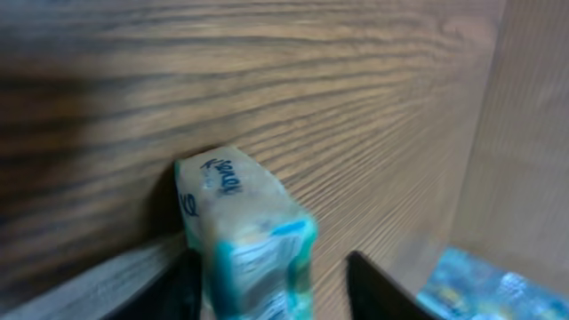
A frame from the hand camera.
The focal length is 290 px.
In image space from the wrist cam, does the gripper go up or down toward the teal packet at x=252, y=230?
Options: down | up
up
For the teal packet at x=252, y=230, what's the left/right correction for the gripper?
Left 0.007 m
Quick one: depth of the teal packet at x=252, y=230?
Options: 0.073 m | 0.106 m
0.073 m
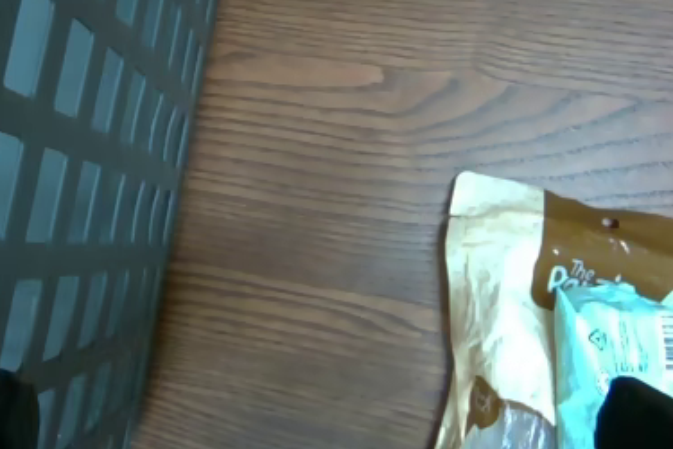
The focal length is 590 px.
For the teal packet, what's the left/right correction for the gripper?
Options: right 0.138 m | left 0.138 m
right 0.138 m
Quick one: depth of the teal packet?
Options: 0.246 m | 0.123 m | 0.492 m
0.246 m
